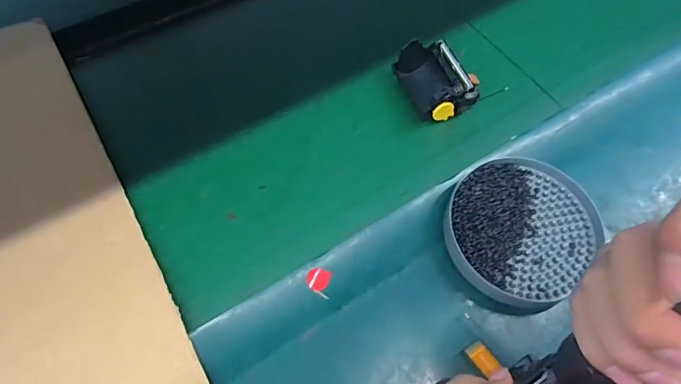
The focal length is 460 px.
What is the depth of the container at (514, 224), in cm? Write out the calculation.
Edge pixels: (442, 232), (604, 232)
True size ≈ 12.4 cm
Size in pixels = 604 - 442 = 162 px
Depth = focal length · true size / size in pixels = 460 · 12.4 / 162 = 35.2 cm
